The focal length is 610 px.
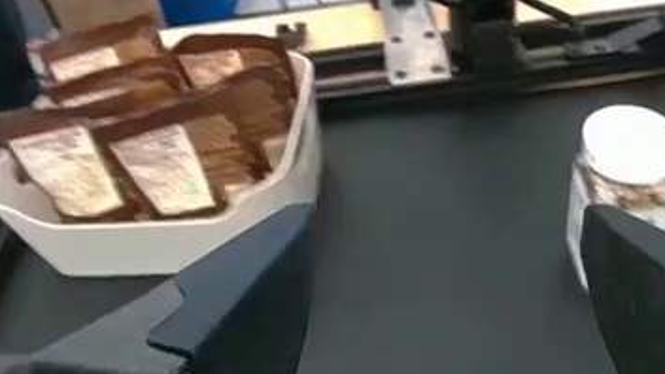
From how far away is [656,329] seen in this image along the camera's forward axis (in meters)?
0.080

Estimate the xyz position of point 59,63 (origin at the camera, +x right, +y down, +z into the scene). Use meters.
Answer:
(-0.179, -0.083, 0.418)

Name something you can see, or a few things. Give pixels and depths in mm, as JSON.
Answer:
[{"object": "white tray", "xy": [155, 231], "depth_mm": 382}]

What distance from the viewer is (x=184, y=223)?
0.375 metres

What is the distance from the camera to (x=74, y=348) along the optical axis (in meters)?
0.065

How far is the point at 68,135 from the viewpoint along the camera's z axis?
364 millimetres

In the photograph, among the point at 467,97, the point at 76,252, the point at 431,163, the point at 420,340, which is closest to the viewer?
the point at 420,340

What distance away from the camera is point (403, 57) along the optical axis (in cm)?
50.9

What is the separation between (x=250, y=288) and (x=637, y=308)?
5.4cm

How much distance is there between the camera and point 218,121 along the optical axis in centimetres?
35.5

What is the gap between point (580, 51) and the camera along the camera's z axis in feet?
1.555

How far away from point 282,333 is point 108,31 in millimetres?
396

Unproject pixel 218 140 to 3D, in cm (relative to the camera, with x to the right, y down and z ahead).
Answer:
(-6.5, -2.8, 36.3)

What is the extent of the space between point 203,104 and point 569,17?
331 millimetres

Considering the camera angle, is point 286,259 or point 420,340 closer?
point 286,259

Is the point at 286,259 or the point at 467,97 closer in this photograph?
the point at 286,259

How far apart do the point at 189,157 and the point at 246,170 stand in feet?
0.114

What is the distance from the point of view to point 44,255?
16.67 inches
